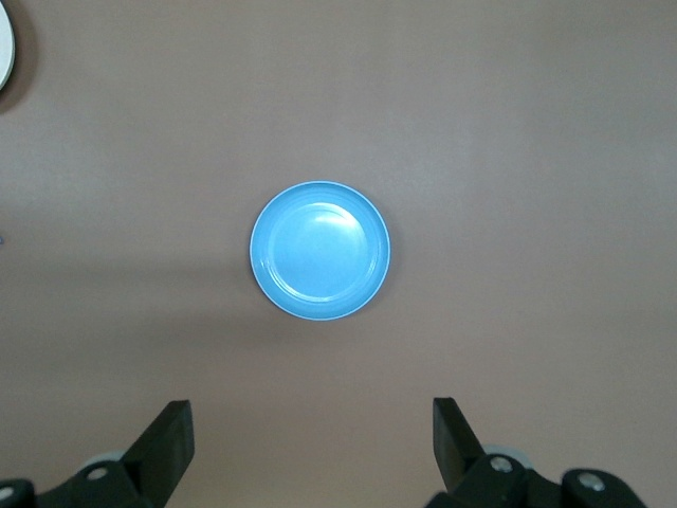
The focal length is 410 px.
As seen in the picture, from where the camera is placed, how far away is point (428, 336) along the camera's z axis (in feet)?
2.029

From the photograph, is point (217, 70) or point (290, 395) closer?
point (217, 70)

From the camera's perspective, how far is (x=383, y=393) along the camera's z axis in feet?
2.055

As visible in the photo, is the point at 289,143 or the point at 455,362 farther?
the point at 455,362

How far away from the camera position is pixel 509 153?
1.947 ft

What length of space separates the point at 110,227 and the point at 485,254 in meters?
0.549

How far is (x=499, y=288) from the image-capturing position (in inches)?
24.17

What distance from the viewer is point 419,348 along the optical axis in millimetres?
620

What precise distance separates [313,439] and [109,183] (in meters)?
0.486

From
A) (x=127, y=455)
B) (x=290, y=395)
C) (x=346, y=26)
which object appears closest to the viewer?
(x=127, y=455)

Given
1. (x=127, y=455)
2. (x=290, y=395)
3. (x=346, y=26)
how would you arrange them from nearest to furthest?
(x=127, y=455)
(x=346, y=26)
(x=290, y=395)

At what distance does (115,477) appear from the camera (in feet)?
0.333

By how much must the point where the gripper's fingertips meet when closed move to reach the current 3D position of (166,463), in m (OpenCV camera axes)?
(-0.044, 0.005, -0.037)

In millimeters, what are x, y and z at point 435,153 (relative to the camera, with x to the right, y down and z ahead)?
(137, -147, 591)

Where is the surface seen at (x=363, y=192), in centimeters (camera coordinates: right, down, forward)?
(3.3, -9.2, 59.4)

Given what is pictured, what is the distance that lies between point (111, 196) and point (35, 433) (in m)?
0.382

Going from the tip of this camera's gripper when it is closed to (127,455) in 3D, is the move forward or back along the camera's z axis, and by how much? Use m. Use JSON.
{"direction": "back", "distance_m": 0.051}

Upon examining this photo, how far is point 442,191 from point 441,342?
22.7 centimetres

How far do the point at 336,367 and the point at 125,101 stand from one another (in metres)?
0.491

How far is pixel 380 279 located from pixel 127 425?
0.446 m

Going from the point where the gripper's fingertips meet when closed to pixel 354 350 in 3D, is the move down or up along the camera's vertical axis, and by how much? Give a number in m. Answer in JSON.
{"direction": "down", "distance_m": 0.084}

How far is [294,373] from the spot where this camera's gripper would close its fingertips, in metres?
0.474

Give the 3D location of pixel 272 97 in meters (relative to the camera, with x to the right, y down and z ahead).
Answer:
(-0.097, -0.223, 0.577)

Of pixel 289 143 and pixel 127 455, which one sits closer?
pixel 127 455

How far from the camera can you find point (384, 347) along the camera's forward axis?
24.35 inches

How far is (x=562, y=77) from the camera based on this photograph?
0.584 metres

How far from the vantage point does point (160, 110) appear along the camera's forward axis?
574 mm
